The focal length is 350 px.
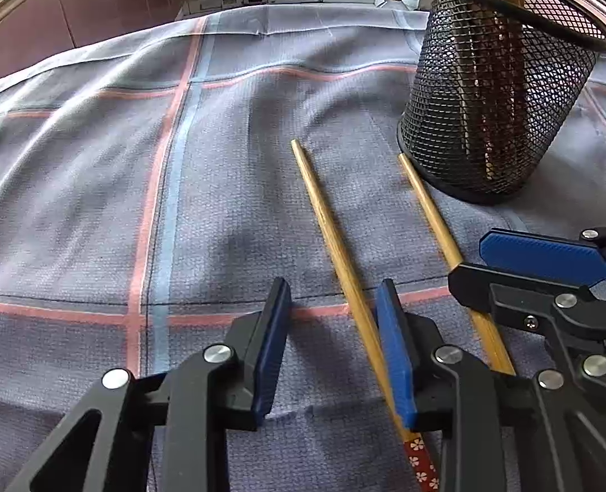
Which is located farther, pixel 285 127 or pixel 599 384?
pixel 285 127

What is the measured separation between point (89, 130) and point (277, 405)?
0.19 metres

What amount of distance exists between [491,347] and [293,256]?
0.09 meters

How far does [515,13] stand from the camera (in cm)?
7.4

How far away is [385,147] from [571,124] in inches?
6.23

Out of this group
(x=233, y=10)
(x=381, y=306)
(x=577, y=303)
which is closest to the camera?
(x=577, y=303)

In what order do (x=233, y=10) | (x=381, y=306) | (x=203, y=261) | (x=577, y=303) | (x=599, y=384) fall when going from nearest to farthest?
1. (x=599, y=384)
2. (x=577, y=303)
3. (x=381, y=306)
4. (x=203, y=261)
5. (x=233, y=10)

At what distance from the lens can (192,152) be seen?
0.17 meters

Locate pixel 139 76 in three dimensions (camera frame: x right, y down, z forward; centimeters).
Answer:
(-11.6, -11.2, 19.9)

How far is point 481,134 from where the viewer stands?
0.404 feet

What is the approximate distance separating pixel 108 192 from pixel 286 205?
0.09 metres

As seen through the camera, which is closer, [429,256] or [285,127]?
[429,256]

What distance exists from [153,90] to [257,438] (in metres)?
0.20

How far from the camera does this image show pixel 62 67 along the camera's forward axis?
0.680 feet

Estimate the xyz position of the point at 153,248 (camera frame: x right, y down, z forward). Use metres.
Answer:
(-0.064, 0.002, 0.139)

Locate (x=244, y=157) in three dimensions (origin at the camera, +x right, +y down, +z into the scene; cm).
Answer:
(-2.9, -4.2, 16.3)

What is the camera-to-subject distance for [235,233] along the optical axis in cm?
14.2

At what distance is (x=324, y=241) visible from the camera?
142 mm

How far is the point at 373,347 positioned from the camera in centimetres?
11.9

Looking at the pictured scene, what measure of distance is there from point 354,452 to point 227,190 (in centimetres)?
11.9

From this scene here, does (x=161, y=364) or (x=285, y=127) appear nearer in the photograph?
(x=161, y=364)

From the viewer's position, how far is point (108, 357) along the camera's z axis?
0.374 feet

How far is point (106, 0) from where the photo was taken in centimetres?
78.4
